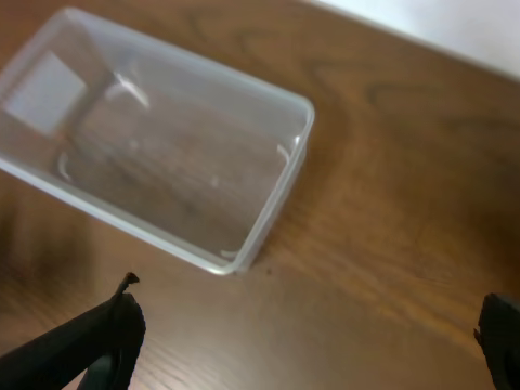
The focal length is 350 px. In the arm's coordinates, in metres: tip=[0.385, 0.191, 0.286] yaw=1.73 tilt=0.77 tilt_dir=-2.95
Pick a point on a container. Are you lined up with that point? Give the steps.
Container: at (153, 135)
Spot straight below the gripper: (315, 320)
Error right in the image ≈ -0.209 m
Error up in the image ≈ 0.219 m
Image right, in the arm's axes = (cos(yaw), sin(yaw)) = (cos(1.73), sin(1.73)) = (-0.159, 0.987)
Image up, in the arm's axes = (-sin(yaw), cos(yaw)) = (-0.987, -0.159)
Move = error right × image right + error up × image up = -0.209 × (-0.159, 0.987) + 0.219 × (-0.987, -0.159) = (-0.183, -0.241) m
New position = tip + move = (0.385, 0.191) + (-0.183, -0.241) = (0.202, -0.050) m
Distance to move = √((-0.183)² + (-0.241)²) = 0.303 m
Lined up (within 0.02 m)? 0.303 ≥ 0.02, so no
